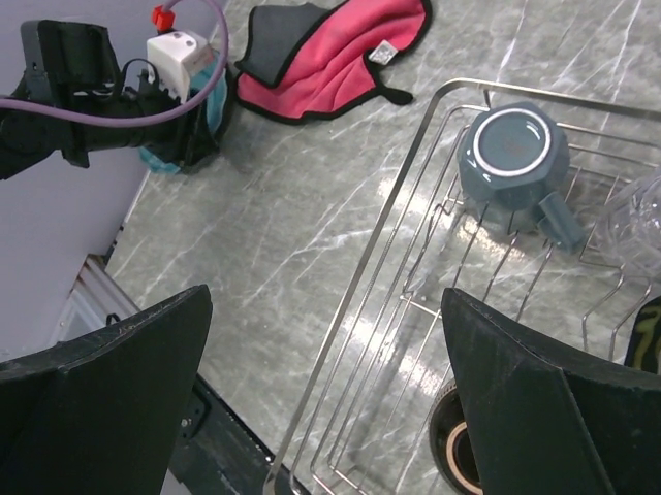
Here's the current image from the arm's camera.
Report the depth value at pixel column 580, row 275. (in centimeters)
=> around 35.8 cm
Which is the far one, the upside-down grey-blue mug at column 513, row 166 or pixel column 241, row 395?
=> pixel column 241, row 395
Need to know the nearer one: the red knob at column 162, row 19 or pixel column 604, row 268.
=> pixel column 604, row 268
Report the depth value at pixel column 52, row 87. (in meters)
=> around 0.362 m
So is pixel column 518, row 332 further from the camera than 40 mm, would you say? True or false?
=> true
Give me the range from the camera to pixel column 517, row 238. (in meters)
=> around 0.388 m
